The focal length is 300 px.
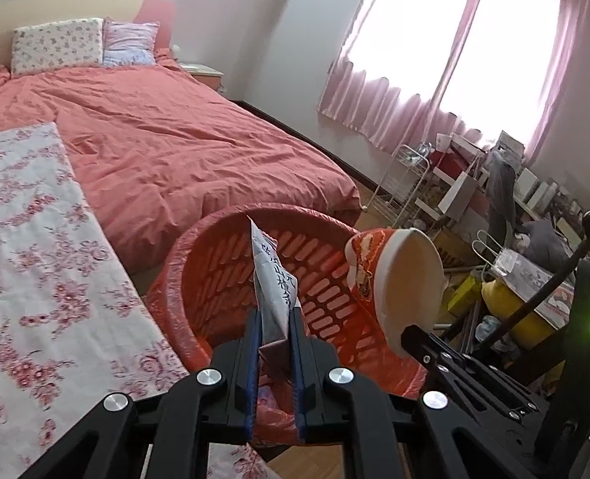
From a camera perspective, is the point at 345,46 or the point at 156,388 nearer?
the point at 156,388

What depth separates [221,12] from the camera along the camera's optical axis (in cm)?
222.2

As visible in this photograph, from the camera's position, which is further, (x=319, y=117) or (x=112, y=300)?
(x=319, y=117)

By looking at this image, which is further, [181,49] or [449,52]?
[181,49]

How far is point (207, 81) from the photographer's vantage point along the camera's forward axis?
7.411 ft

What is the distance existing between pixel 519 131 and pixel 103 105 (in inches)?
98.32

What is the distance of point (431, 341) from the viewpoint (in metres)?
0.180

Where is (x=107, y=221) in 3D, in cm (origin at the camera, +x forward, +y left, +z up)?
(58.6, 41.5, 4.1)

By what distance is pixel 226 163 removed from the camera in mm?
952

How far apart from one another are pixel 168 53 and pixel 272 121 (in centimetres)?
130.5

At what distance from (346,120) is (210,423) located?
267.7 centimetres

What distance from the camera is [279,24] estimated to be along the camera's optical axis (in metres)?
2.586

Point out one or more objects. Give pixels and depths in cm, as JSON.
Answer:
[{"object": "bowl", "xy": [406, 287], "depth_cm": 18.4}, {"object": "salmon cover", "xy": [179, 153], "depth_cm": 90.3}, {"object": "red laundry basket", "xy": [317, 237], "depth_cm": 40.8}, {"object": "white-and-red snack wrapper", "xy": [273, 282], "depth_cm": 13.8}, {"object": "red-flowered cloth", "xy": [30, 297], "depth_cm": 15.8}]

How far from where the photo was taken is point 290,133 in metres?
2.890

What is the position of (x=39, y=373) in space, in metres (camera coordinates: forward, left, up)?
(0.125, 0.157, -0.083)

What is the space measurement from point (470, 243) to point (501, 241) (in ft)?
2.033

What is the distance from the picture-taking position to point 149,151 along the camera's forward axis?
2.880ft

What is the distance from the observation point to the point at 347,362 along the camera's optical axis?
1.323ft
